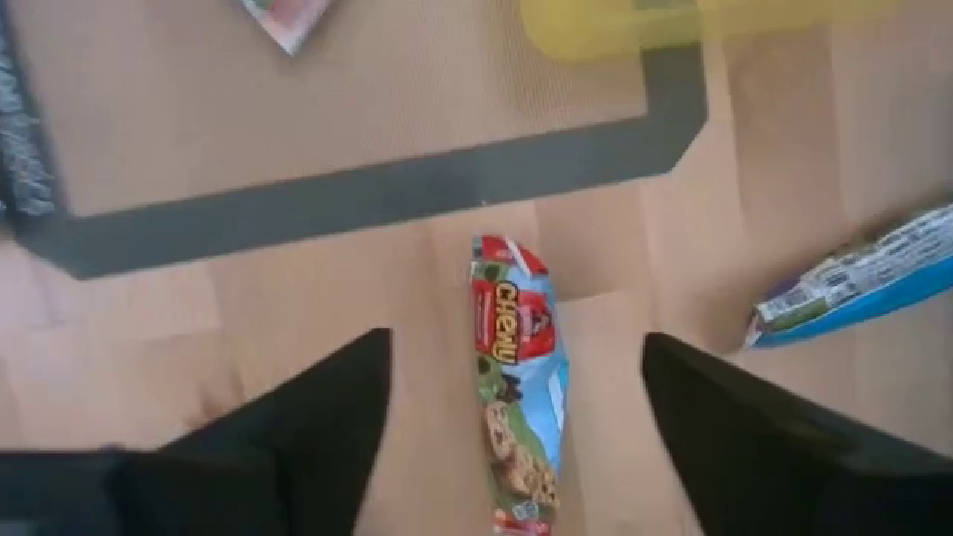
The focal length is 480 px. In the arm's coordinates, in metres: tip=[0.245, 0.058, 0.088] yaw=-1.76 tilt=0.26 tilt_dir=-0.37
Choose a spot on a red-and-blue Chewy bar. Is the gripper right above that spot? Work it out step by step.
Red-and-blue Chewy bar: at (518, 378)
Spot straight below the gripper: (490, 281)
Error right in the image ≈ 0.012 m
Error up in the image ≈ -0.043 m
Image right, in the arm's axes = (cos(yaw), sin(yaw)) = (cos(-1.76), sin(-1.76)) = (-0.188, -0.982)
Image up, in the arm's axes = (-sin(yaw), cos(yaw)) = (0.982, -0.188)
Move = error right × image right + error up × image up = 0.012 × (-0.188, -0.982) + (-0.043) × (0.982, -0.188) = (-0.044, -0.004) m
Target = tip + move = (0.245, 0.058) + (-0.044, -0.004) = (0.201, 0.054) m
Distance to move = √((-0.044)² + (-0.004)²) = 0.044 m
Lined up (within 0.02 m)? 0.044 ≥ 0.02, so no
